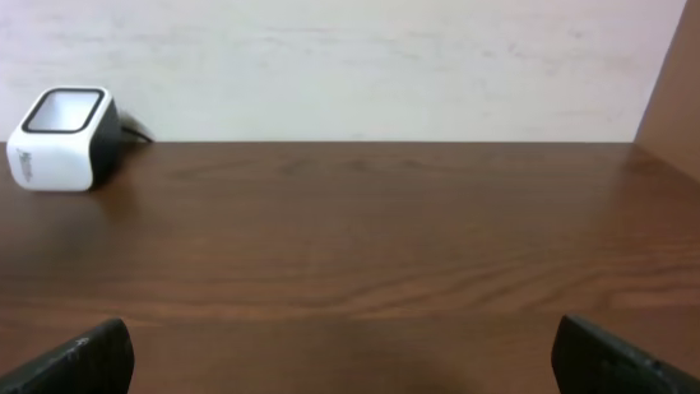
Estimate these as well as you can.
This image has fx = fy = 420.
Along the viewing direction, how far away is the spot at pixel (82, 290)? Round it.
About 32 centimeters.

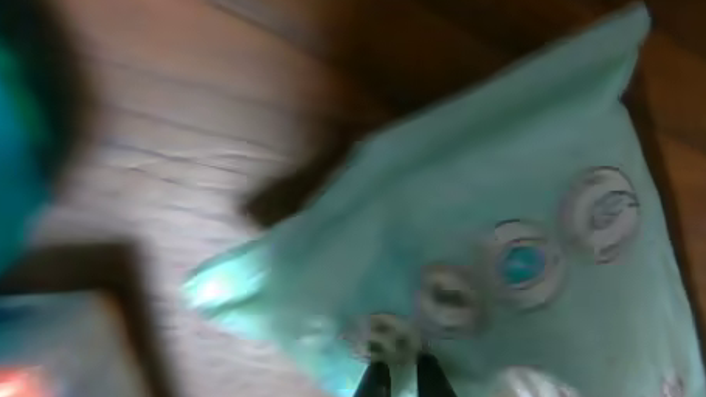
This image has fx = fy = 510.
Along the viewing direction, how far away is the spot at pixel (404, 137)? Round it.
About 9 centimeters.

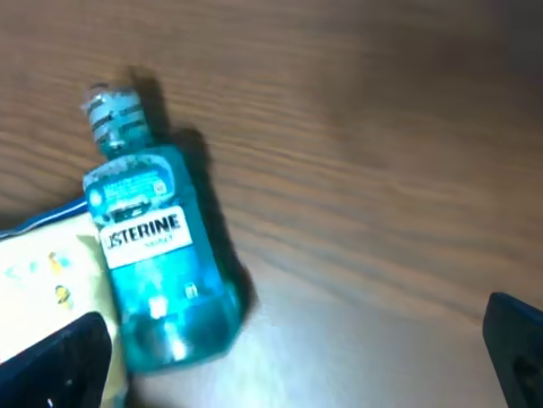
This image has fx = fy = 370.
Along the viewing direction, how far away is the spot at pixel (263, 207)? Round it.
About 24 centimeters.

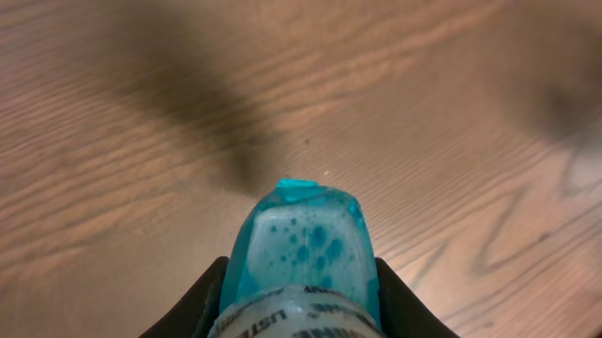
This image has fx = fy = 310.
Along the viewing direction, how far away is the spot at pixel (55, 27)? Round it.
About 26 centimeters.

